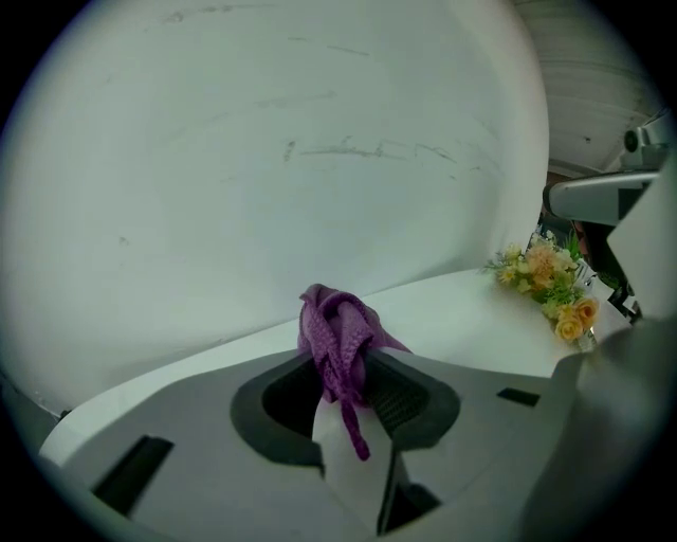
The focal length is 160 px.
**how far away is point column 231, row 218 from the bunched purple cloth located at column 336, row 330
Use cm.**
around 11.2 cm

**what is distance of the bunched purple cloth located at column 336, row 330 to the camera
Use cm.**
around 9.2 cm

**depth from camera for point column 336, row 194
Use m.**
around 0.132 m

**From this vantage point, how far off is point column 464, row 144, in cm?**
around 16.3 cm

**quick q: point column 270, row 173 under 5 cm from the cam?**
no

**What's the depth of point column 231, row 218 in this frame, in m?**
around 0.105 m

